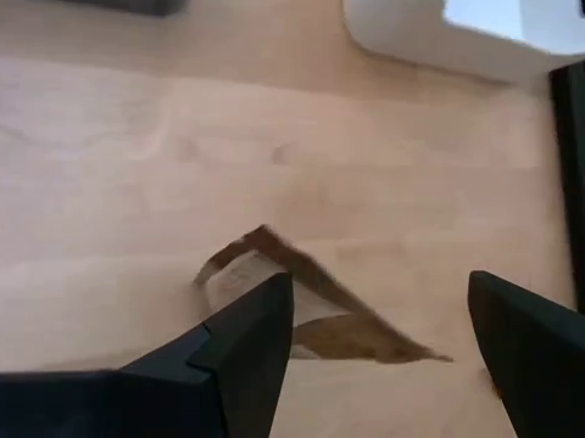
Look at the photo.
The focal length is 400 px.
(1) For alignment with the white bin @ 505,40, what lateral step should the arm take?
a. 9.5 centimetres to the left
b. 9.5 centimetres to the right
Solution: b. 9.5 centimetres to the right
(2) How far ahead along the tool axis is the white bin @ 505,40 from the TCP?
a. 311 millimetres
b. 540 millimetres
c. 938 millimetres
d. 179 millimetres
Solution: d. 179 millimetres
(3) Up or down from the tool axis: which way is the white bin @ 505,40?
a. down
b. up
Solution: b. up
